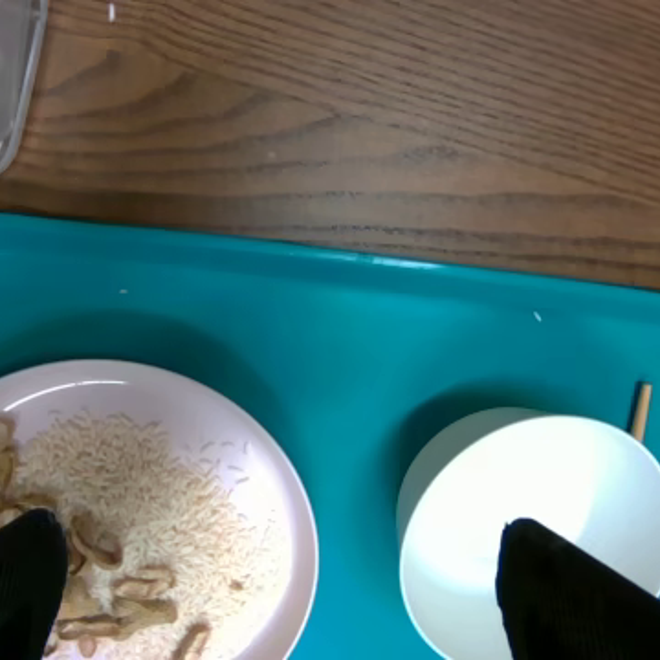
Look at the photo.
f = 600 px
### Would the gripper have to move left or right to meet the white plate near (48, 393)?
Confirmed: left.

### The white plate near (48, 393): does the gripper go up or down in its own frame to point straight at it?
It's down.

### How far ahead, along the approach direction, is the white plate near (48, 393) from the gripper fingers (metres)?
Roughly 0.145 metres.

